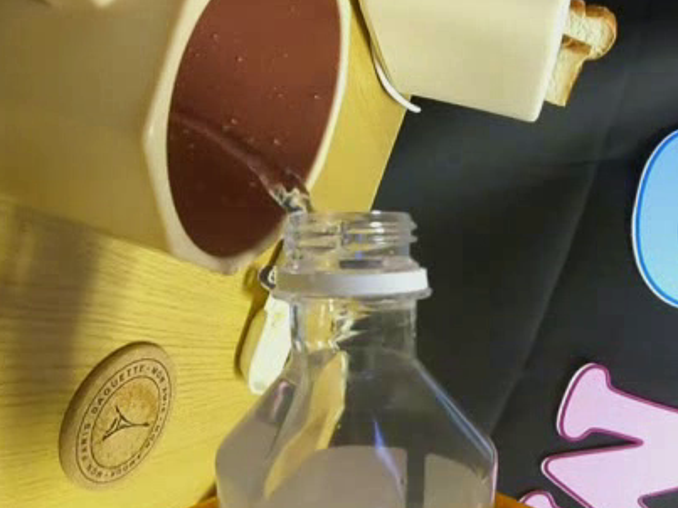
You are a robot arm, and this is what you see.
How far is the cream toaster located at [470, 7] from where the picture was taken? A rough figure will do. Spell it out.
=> Thirty-five centimetres.
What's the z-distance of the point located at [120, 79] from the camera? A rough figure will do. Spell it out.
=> Eight centimetres.
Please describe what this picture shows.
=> Clear liquid is being poured from a cream container with a reddish-brown interior towards the open neck of a transparent bottle, above a wooden surface and against a dark background.
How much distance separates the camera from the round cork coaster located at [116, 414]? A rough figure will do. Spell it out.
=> Twenty-three centimetres.
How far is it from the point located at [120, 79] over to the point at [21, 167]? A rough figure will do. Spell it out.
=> Four centimetres.
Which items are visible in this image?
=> A clear bottle, a cream container, a cream toaster with bread, a round cork coaster, a wooden surface, a white object, and pink and blue decorations on a dark background are visible.
